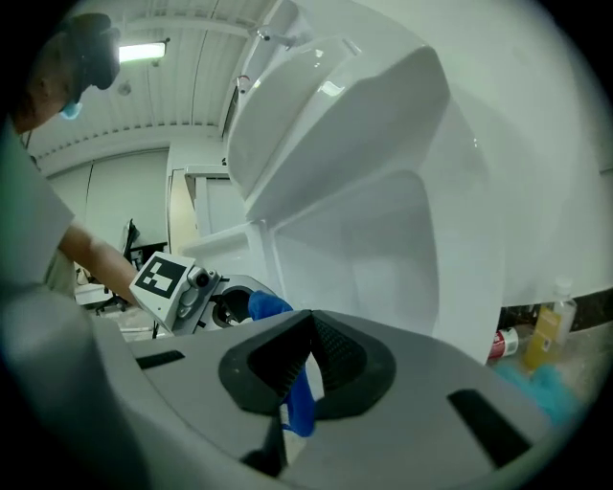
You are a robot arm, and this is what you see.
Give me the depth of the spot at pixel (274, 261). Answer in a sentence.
The spot at pixel (274, 261) sits 264 mm from the camera.
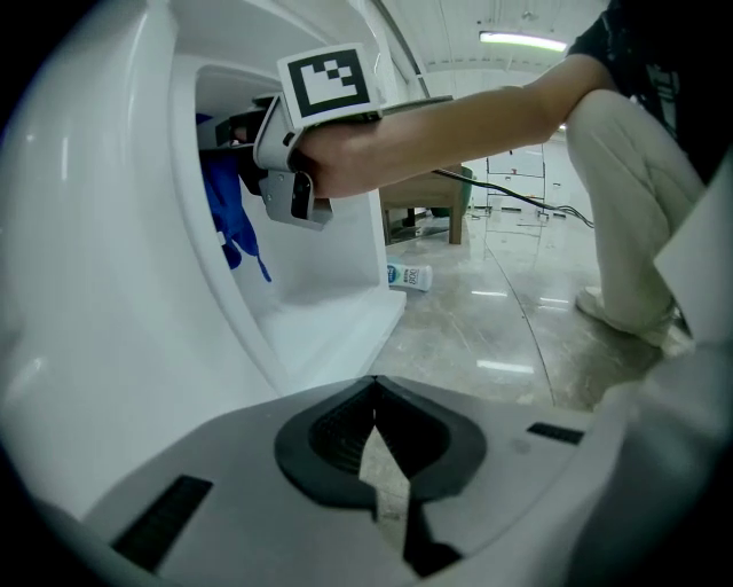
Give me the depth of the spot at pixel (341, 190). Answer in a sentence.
The spot at pixel (341, 190) sits 144 mm from the camera.
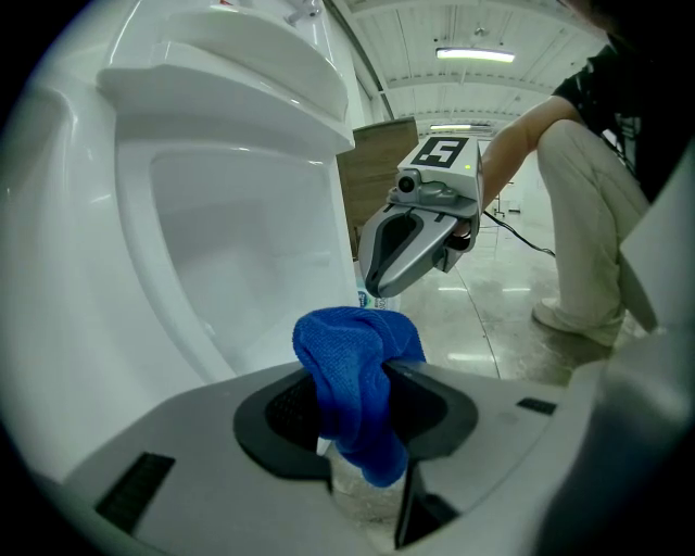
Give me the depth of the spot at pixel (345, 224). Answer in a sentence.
The spot at pixel (345, 224) sits 290 mm from the camera.
